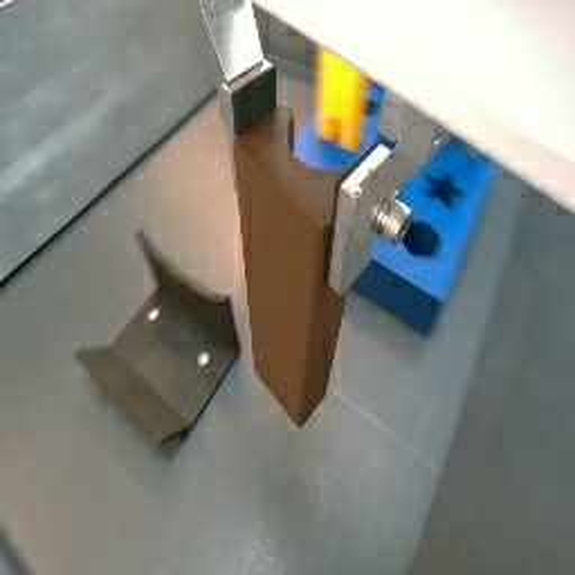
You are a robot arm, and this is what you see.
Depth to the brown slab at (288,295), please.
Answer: Roughly 6.0 inches
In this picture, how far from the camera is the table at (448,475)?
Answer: Roughly 11.7 inches
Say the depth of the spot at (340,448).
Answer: Roughly 12.7 inches
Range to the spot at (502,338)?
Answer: Roughly 13.5 inches
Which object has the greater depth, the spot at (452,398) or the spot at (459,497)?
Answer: The spot at (452,398)
